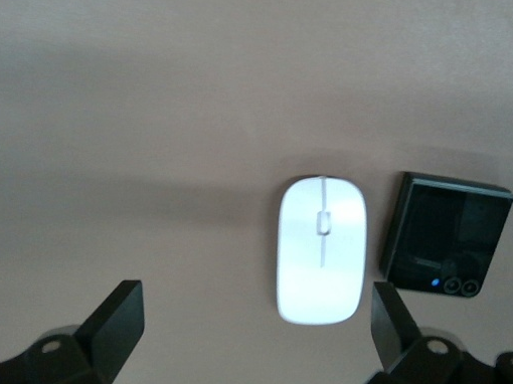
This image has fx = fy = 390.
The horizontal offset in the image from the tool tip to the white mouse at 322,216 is 3.6 centimetres right.
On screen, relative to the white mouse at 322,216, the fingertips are lower.
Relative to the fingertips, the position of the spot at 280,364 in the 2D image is lower.
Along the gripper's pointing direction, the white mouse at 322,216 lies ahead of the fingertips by 8.7 centimetres.
